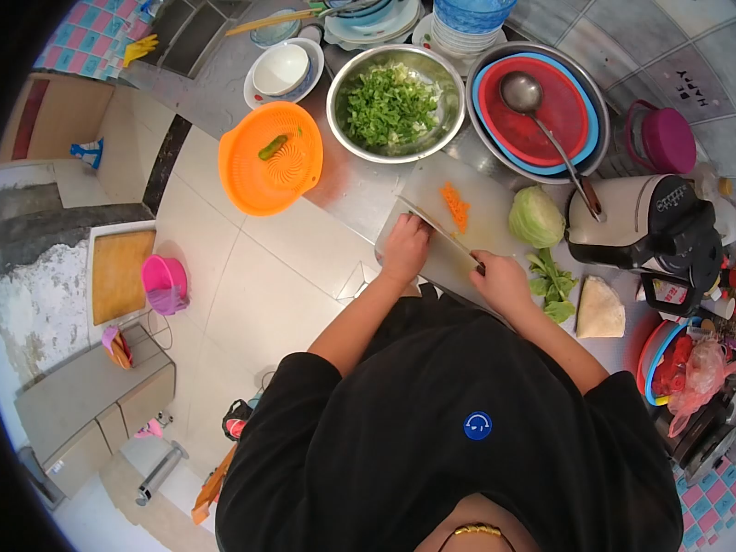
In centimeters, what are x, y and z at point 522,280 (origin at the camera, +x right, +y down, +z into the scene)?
(23.2, 0.7, 38.2)

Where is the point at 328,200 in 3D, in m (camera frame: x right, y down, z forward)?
(-0.090, -0.164, 0.598)

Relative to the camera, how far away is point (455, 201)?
0.518m

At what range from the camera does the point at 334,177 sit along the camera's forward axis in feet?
1.917

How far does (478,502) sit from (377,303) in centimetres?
34.4

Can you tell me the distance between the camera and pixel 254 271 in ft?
5.185

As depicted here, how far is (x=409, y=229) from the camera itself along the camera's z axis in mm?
480

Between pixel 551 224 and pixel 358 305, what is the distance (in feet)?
1.215

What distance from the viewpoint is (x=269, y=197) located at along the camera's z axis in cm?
53.5

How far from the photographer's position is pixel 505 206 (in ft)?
1.744

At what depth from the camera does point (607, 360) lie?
531 mm

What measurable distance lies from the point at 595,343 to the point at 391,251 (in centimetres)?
56.6

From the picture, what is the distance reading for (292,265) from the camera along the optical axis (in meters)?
1.538

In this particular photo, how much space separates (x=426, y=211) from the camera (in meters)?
0.528

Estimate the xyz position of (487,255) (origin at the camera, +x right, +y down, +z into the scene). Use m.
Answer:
(0.183, -0.032, 0.409)

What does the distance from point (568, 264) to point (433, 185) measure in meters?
0.352

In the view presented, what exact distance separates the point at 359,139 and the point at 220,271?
1455 mm

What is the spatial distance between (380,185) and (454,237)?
0.185 metres
